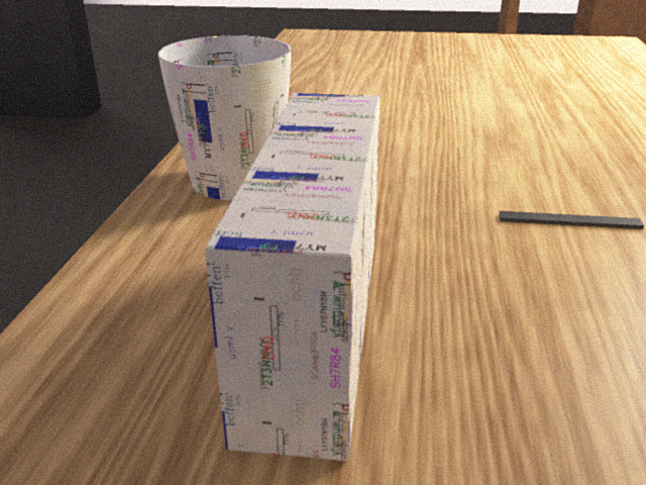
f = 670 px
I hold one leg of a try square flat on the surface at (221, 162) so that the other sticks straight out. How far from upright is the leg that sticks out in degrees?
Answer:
81
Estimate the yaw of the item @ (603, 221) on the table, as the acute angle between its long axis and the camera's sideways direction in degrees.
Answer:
8
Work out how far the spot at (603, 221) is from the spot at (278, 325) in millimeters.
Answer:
301
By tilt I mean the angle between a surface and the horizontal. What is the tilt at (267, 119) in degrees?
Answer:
83
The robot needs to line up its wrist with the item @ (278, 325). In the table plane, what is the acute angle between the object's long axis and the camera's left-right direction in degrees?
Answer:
83
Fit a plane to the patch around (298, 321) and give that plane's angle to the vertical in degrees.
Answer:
0
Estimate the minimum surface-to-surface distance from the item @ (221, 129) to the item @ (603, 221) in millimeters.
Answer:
168
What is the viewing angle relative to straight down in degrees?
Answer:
61
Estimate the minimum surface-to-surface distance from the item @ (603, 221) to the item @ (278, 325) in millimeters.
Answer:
95
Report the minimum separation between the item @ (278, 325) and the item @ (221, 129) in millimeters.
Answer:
61
